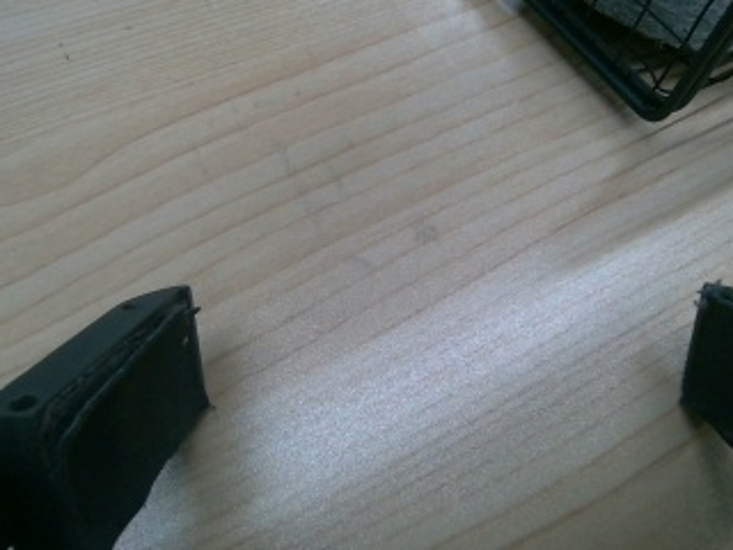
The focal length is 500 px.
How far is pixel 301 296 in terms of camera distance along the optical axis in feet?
0.346

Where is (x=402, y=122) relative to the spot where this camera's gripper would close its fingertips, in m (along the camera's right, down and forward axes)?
(-0.006, -0.046, 0.012)

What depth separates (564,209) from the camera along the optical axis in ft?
0.368

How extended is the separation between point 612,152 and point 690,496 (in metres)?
0.077

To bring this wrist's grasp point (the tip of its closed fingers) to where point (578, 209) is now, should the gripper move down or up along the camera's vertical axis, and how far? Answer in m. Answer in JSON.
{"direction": "up", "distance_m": 0.023}

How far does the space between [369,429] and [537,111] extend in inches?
3.52

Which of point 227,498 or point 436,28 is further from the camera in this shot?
point 436,28

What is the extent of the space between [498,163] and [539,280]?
0.032 meters

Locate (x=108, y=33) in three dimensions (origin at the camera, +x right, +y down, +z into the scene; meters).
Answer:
(-0.072, -0.068, 0.143)

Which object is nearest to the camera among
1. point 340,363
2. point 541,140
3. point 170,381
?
point 170,381

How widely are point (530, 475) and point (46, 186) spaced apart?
4.84 inches

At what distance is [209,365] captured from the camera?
0.100m

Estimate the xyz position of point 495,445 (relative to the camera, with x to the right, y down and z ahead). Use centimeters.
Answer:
(2.4, 3.1, 9.0)

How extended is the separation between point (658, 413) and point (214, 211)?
10.2cm

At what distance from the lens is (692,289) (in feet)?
0.335

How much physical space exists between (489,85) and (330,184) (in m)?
0.051

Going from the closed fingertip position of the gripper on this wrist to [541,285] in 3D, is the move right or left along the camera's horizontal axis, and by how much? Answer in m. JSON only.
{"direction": "right", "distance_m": 0.022}

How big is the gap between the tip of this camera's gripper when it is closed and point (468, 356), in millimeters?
18

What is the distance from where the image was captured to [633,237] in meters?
0.108

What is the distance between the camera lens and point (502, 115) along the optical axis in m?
0.125

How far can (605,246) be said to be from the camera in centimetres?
10.8

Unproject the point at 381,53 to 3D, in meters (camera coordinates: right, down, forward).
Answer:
(0.004, -0.061, 0.136)

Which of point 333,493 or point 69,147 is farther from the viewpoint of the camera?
point 69,147

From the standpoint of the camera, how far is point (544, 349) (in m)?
0.098

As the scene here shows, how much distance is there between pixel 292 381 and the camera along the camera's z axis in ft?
0.321

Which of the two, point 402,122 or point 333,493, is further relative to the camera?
point 402,122

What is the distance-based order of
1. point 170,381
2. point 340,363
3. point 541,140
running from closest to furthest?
point 170,381, point 340,363, point 541,140
